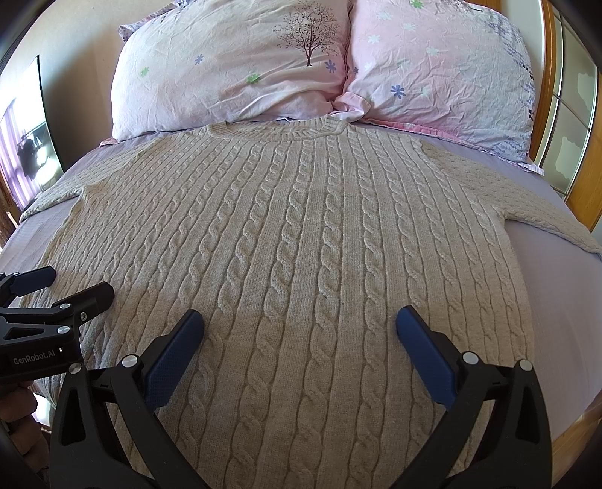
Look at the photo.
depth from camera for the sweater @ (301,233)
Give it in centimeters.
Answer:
15.0 cm or so.
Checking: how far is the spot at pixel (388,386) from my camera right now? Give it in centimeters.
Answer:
Around 8.3 cm.
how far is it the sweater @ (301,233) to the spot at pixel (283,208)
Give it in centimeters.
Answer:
They're about 2.9 cm apart.
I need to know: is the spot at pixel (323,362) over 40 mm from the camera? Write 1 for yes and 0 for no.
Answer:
1
